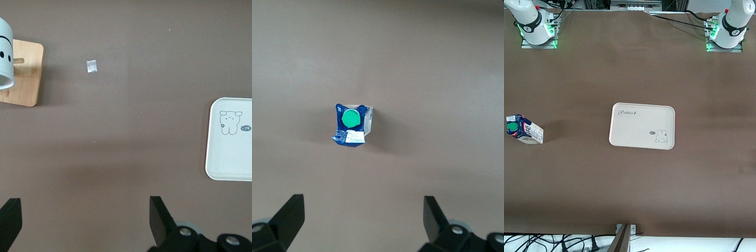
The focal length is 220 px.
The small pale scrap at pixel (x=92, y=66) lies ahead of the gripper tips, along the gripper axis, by 40.9 centimetres.
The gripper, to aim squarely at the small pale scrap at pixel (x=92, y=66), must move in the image up.
